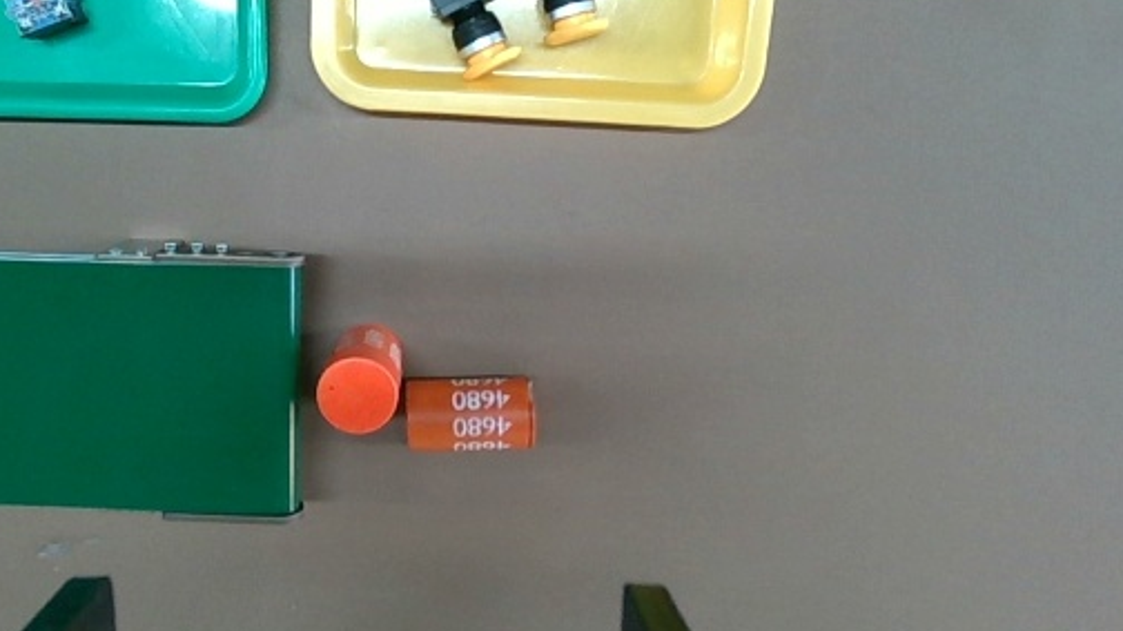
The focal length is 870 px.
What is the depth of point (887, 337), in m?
0.563
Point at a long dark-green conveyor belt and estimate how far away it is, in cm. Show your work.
Pixel: (7, 380)
Endpoints: (7, 505), (10, 253)
Apparent size = sqrt((10 - 7)^2 + (505 - 253)^2) = 252 px
Real size: about 15.1 cm
Depth = focal length * real size / apparent size = 870 * 15.1 / 252 = 52.1 cm
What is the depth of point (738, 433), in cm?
57.7
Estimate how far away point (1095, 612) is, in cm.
60.4
